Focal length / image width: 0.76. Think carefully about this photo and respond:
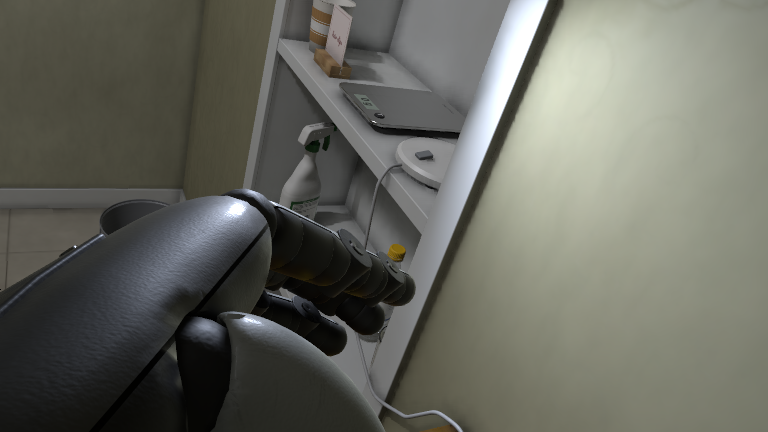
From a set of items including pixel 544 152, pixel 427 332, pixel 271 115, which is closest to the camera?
pixel 544 152

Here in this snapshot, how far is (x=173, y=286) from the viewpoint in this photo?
0.078 meters

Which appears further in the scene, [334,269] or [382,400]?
[382,400]

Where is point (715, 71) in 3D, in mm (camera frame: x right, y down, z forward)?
(252, -110, 444)

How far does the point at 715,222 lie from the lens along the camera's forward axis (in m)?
0.446

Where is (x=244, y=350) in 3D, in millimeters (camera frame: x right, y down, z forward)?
(-18, 17, 75)

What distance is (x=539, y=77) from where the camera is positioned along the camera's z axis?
1.976ft

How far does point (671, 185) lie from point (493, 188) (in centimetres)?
22.0

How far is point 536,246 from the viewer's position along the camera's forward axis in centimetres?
61.0

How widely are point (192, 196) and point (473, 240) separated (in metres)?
1.568

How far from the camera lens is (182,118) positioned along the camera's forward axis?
2.038 m

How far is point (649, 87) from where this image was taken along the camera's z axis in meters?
0.493

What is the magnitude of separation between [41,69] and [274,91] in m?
0.923

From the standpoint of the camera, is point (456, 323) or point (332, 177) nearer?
point (456, 323)

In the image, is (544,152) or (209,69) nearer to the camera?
(544,152)

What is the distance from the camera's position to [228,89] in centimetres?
162.8

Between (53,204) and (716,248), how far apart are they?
6.871 ft

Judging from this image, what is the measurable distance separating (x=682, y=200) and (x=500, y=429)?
1.111ft

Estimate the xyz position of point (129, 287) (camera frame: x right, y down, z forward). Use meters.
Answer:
(-0.032, 0.009, 0.073)

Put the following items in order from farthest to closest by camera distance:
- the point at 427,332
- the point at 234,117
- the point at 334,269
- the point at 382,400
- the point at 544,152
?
the point at 234,117, the point at 382,400, the point at 427,332, the point at 544,152, the point at 334,269

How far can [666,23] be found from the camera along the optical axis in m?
0.478

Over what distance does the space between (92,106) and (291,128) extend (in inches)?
35.15

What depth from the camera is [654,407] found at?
494 mm
